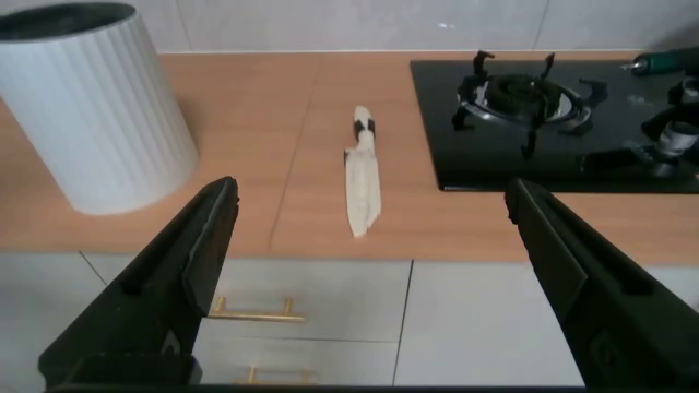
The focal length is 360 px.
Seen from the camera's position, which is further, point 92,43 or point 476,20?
point 476,20

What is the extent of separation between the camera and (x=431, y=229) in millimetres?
417

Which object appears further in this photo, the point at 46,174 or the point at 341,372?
the point at 341,372

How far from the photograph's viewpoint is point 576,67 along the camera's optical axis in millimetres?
739

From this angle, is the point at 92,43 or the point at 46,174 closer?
the point at 92,43

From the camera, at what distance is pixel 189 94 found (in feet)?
2.182

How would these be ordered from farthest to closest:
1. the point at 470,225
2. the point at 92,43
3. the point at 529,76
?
the point at 529,76 > the point at 470,225 > the point at 92,43

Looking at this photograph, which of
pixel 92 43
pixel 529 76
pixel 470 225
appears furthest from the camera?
pixel 529 76

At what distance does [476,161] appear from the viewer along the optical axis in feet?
1.659

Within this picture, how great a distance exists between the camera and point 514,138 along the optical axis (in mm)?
546

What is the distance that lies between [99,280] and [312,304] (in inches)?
11.23

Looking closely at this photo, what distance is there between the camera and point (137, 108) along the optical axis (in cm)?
37.7

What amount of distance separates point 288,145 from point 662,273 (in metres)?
0.483

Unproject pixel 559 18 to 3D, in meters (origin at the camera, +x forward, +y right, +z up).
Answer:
(0.781, 0.466, 0.391)

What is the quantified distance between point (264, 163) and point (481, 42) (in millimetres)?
610

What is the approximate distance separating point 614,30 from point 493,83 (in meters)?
0.407

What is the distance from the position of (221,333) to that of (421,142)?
44.6 centimetres

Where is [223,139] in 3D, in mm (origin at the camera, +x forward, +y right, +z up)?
(554, -192, 88)

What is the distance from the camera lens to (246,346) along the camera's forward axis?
622 millimetres

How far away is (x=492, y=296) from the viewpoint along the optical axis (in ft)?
1.615

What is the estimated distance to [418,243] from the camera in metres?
0.401

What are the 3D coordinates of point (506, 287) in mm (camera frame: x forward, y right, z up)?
(474, 210, -122)

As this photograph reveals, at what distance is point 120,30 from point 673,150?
2.261 feet
